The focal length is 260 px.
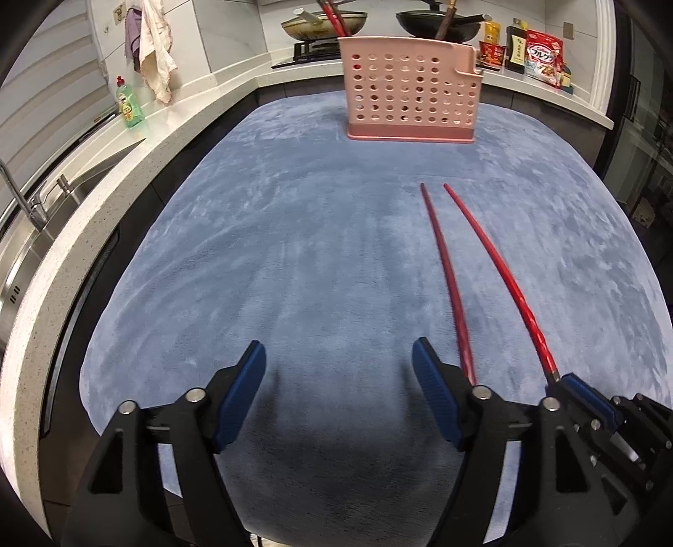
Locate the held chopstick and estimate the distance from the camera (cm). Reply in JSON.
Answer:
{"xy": [515, 291], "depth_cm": 16.2}

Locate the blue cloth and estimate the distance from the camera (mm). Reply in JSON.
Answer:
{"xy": [294, 252], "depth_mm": 204}

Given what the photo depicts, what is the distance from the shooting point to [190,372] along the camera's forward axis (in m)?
0.15

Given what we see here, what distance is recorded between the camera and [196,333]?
16.9 cm

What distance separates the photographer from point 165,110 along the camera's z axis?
1.873 ft

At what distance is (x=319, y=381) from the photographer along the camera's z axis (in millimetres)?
144

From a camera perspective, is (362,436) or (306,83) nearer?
(362,436)

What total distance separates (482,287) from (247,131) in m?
0.44

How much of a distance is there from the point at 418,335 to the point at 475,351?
0.04m

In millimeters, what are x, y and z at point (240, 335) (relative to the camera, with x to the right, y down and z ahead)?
(-67, 43, 166)

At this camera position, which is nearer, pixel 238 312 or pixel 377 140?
pixel 238 312

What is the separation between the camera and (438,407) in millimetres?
80

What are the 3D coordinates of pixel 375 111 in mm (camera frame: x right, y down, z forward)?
(49, -206, 282)

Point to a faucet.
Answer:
(25, 202)

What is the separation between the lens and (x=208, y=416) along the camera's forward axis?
6.4 centimetres

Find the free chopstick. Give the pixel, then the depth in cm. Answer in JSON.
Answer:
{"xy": [445, 269], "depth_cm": 18.0}

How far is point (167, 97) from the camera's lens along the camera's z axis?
22.60 inches

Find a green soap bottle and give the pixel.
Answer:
[131, 103]

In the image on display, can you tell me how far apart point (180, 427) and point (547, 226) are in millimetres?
312

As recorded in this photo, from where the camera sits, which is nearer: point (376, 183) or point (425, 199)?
point (425, 199)

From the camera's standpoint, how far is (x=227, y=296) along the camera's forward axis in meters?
0.19

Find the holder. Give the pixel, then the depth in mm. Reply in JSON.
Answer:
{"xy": [410, 88], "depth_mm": 248}

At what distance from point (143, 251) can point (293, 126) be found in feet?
0.97
